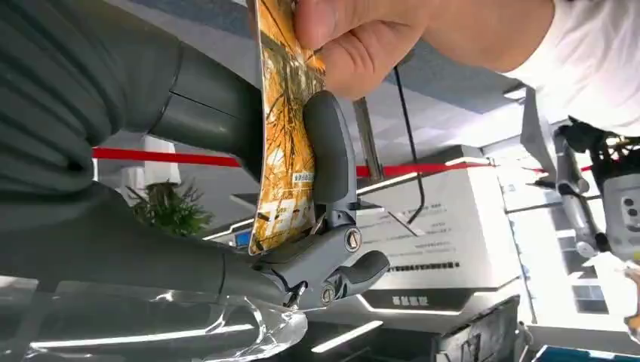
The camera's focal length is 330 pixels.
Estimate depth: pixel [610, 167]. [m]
Somewhere near 1.349 m.

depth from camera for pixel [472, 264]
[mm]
It's 4889 mm away.

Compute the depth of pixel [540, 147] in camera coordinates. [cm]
Estimated at 305.4 cm.

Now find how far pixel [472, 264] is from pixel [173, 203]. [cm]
~426.6 cm

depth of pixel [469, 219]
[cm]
492.5 cm from the camera.

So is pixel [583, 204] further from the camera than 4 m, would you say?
No.

